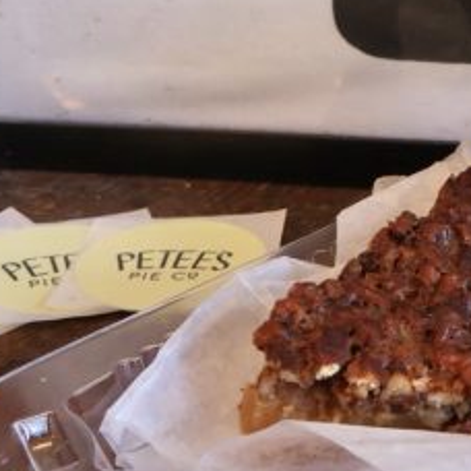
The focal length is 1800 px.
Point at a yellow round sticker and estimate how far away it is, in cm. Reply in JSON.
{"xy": [162, 261], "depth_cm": 47.7}
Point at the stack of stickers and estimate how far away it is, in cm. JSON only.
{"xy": [50, 271], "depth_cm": 47.5}
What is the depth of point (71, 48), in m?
0.508
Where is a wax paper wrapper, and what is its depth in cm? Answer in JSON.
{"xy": [436, 465], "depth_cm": 36.8}
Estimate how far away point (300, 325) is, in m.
0.409
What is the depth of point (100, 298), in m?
0.462
